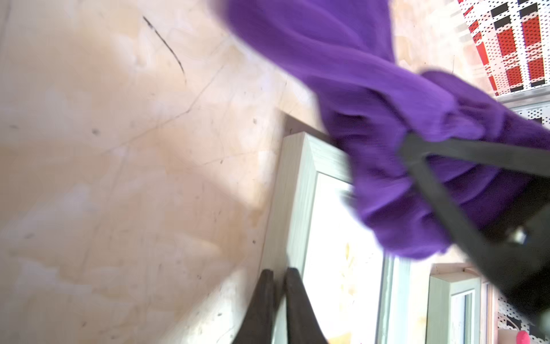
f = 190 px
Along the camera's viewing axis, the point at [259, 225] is 106 millimeters out.
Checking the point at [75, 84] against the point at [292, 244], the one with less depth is the point at [75, 84].
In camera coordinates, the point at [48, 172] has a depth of 63 millimeters.
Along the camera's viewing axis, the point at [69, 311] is 66 millimeters out.
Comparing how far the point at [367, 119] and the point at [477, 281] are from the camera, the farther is the point at [477, 281].
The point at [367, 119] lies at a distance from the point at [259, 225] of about 83 millimeters.
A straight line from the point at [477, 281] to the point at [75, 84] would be 466 millimeters long.
